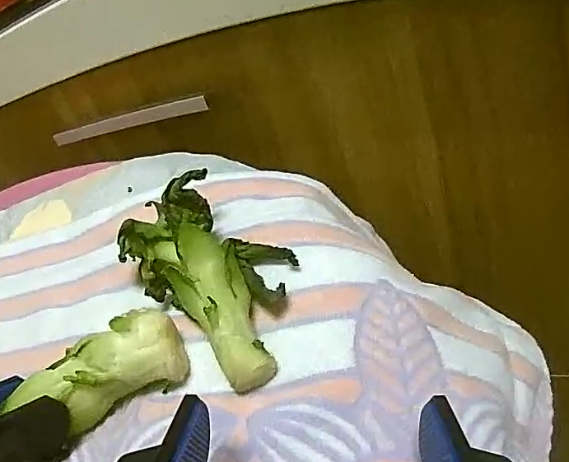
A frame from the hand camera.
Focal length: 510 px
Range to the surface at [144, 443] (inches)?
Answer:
5.7
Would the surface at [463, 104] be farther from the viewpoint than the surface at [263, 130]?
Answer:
No.
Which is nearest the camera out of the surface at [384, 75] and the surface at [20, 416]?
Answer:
surface at [20, 416]
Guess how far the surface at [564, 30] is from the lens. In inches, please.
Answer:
8.3
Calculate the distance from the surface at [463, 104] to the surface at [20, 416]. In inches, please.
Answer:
10.0
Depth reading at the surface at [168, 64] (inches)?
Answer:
11.7
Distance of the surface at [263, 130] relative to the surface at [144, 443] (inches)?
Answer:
8.6
